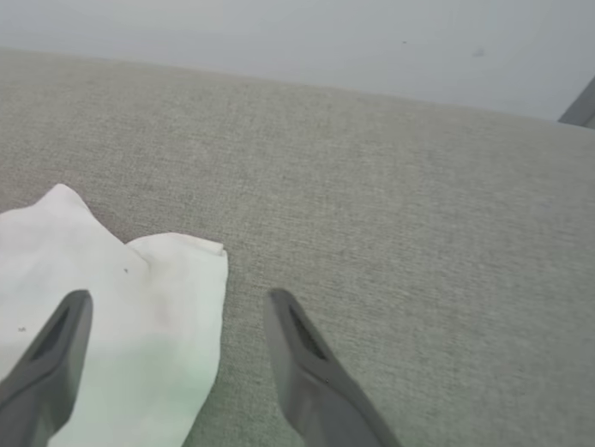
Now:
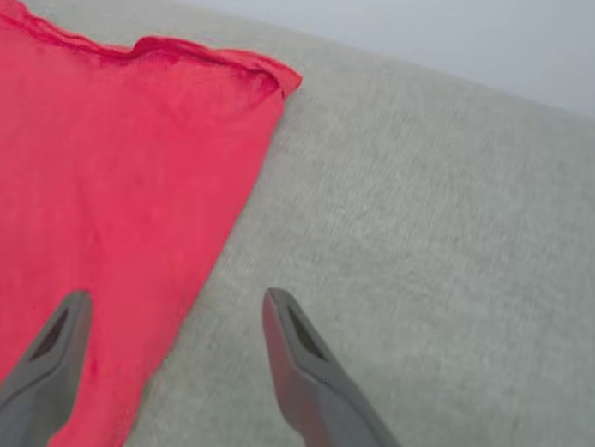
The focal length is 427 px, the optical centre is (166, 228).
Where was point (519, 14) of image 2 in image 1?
[364, 22]
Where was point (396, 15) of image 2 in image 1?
[255, 40]
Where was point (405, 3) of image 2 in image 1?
[260, 27]
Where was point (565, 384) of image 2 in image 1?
[489, 393]
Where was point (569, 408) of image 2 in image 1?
[500, 421]
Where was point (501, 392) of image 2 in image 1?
[423, 420]
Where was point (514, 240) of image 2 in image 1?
[401, 241]
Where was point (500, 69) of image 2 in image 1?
[361, 76]
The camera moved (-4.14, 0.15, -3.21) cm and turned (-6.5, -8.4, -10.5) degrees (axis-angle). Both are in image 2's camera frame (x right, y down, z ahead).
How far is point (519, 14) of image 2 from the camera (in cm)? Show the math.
In image 1: (364, 22)
Lens distortion: too large to triangulate
Depth ≈ 36.0 cm
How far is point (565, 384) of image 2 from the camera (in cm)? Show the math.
In image 1: (489, 393)
Lens distortion: too large to triangulate
Depth ≈ 18.5 cm
